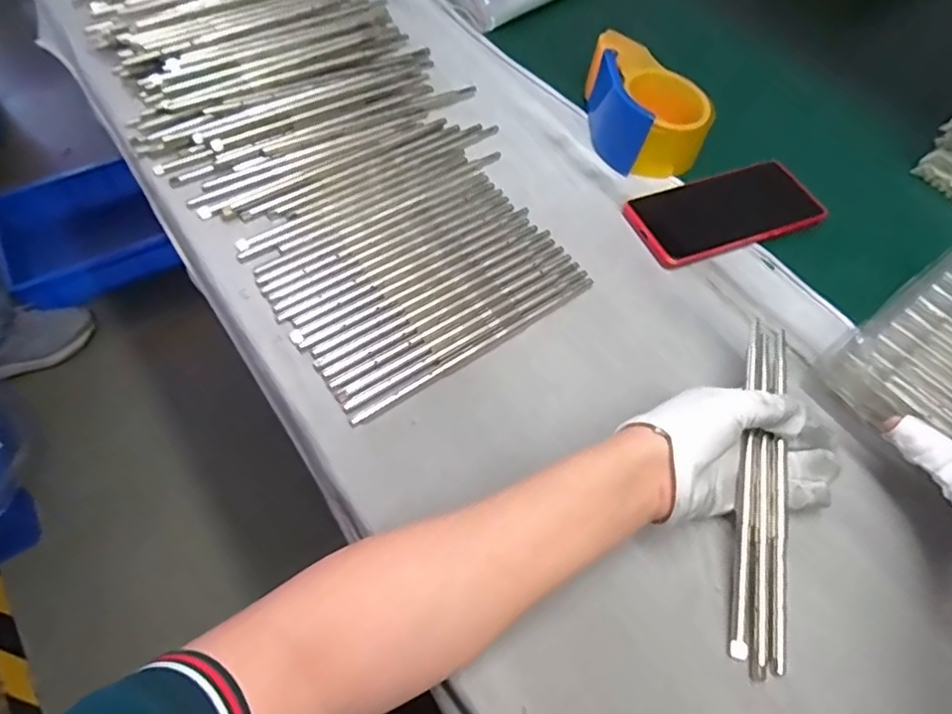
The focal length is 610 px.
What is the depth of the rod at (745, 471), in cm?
37.9
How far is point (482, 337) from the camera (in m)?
0.445
